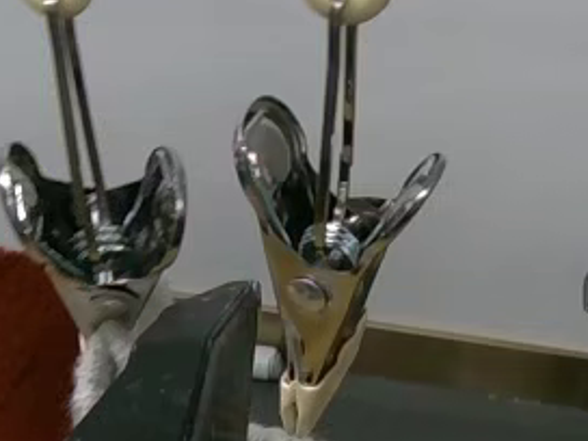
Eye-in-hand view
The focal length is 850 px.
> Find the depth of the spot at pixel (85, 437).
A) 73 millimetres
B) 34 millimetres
A
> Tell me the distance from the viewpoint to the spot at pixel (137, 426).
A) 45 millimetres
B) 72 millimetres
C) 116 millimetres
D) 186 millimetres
B
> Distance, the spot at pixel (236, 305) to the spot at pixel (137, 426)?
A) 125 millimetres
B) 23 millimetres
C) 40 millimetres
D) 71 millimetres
B
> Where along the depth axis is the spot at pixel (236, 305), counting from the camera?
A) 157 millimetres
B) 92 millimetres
B
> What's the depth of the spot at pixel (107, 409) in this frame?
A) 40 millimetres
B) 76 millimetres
B
